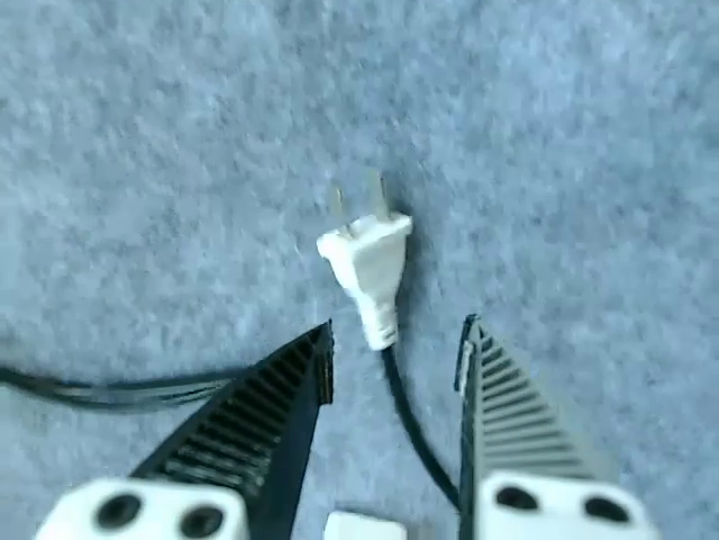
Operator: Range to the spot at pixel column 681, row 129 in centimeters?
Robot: 12.8 centimetres
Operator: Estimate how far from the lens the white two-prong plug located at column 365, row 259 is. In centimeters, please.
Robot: 13.7 centimetres
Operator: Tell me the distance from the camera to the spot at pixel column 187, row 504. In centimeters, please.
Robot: 7.3 centimetres
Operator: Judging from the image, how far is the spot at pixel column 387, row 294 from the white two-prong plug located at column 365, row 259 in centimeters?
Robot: 1.6 centimetres
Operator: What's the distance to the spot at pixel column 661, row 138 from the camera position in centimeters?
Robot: 12.9 centimetres
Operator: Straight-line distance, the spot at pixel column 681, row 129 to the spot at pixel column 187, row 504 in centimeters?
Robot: 13.7 centimetres
